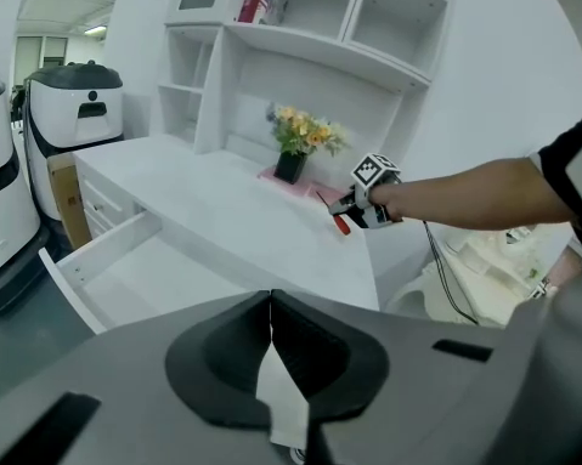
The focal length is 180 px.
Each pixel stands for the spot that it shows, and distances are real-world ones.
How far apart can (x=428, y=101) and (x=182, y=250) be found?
33.24 inches

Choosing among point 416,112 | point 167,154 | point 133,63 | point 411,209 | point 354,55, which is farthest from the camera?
point 133,63

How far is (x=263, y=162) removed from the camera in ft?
2.741

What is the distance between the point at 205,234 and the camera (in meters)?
0.360

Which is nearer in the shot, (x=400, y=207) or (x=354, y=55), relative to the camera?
(x=400, y=207)

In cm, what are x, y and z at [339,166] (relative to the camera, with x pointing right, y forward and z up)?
(22.9, 80.2, 29.8)

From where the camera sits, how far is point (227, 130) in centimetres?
79.2

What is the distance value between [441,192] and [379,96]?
1.956 feet

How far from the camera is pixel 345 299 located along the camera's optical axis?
1.220 feet

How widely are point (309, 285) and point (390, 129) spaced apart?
0.715 metres

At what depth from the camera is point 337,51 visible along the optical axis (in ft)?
1.361

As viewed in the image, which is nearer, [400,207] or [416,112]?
[400,207]

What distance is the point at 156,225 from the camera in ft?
1.437

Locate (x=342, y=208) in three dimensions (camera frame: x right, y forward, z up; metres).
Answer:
(0.133, 0.469, 0.061)

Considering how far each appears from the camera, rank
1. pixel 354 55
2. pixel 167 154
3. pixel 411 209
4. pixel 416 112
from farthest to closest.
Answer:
pixel 167 154, pixel 416 112, pixel 354 55, pixel 411 209

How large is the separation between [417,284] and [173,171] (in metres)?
1.263

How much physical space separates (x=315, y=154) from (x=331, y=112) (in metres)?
0.202

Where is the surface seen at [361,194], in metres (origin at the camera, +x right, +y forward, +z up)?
(0.161, 0.400, 0.082)

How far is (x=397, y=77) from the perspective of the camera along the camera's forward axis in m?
0.426

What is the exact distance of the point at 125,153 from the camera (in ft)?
1.524

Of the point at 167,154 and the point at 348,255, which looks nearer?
the point at 348,255

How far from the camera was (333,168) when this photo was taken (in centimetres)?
80.9

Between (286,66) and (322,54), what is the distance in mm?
210
